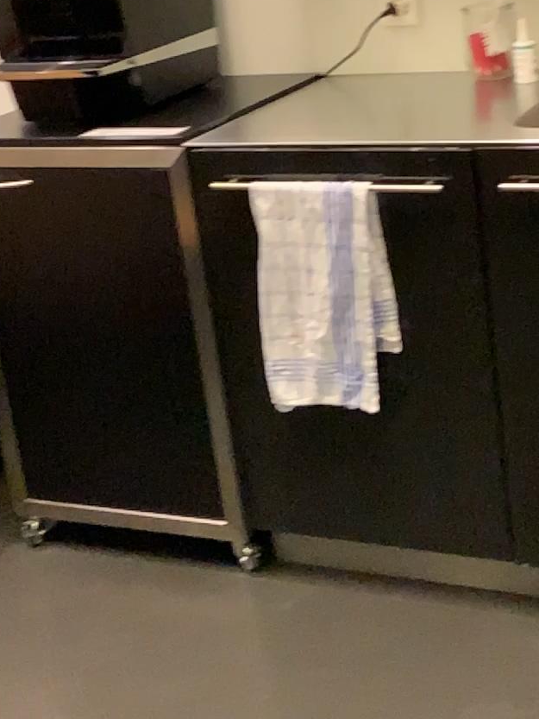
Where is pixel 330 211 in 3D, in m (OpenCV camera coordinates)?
(0.10, -0.26, 2.35)

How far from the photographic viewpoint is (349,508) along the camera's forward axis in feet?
8.69

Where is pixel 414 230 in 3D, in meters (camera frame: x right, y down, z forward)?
(0.25, -0.22, 2.33)

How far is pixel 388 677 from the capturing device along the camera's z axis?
2417mm

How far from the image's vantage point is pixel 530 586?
8.29 ft

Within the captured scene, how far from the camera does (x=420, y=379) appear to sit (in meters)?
2.44

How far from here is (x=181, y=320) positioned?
2.66 metres

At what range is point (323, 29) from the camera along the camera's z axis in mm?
2933

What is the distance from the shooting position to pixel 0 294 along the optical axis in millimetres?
2869

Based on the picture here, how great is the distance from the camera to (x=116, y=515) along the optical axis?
2939 mm

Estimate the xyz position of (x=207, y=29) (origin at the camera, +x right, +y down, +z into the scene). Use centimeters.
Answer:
(-14, -73, 302)

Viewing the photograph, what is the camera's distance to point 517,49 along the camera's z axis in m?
2.71
